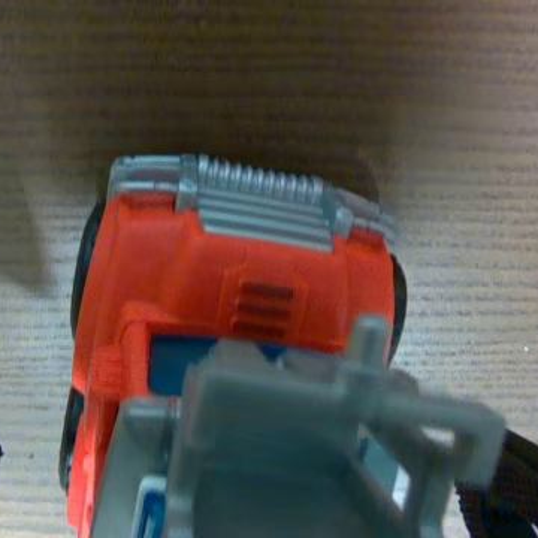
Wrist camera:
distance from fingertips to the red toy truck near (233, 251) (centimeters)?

about 4.2 cm

